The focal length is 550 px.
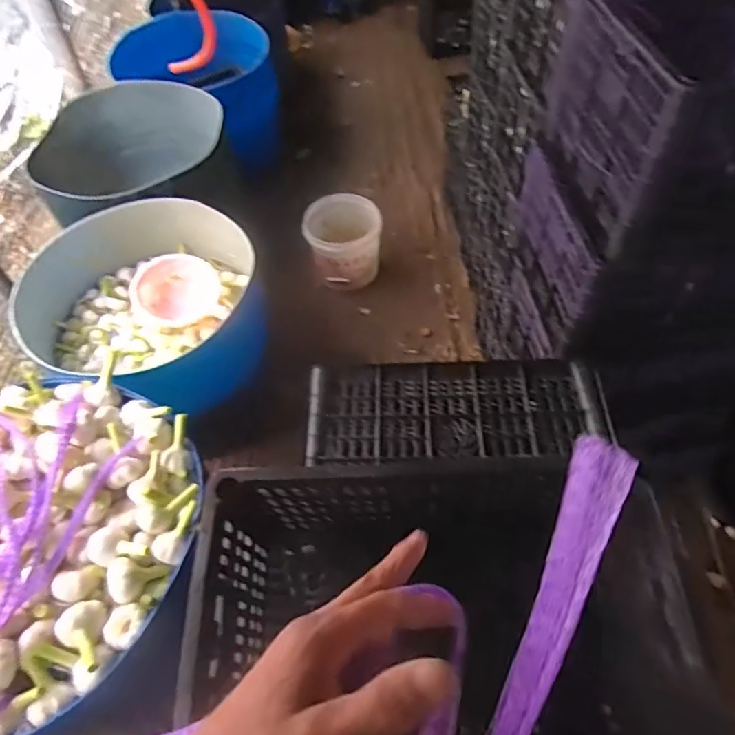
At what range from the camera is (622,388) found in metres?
0.908

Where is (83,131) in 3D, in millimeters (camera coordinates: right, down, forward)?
(-916, -763, 1768)

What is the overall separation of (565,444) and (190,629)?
1.716ft

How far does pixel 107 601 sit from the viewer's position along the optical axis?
2.741 feet

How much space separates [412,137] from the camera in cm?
240.9

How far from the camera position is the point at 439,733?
30.2 centimetres

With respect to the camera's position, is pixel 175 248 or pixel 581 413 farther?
pixel 175 248

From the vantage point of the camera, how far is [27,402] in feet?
3.238

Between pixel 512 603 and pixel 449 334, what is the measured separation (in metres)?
1.197

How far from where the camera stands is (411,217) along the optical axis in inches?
84.12

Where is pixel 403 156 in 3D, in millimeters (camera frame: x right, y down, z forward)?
(155, -904, 2348)

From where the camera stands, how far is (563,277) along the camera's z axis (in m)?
0.816

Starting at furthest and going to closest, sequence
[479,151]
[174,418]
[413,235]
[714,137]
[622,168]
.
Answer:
[413,235] → [479,151] → [174,418] → [714,137] → [622,168]

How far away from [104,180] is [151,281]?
591 mm

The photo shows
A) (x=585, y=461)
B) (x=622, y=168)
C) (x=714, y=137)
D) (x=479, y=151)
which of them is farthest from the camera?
(x=479, y=151)

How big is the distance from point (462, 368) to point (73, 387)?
2.404ft

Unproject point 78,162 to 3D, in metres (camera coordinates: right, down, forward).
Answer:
(-0.942, -0.670, 1.787)

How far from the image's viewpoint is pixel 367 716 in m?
0.234

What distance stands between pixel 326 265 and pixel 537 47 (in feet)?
3.310

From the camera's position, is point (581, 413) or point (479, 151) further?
point (479, 151)

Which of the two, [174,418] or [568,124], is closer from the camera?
[568,124]

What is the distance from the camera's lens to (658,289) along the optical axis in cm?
80.9

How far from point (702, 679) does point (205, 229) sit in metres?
1.582
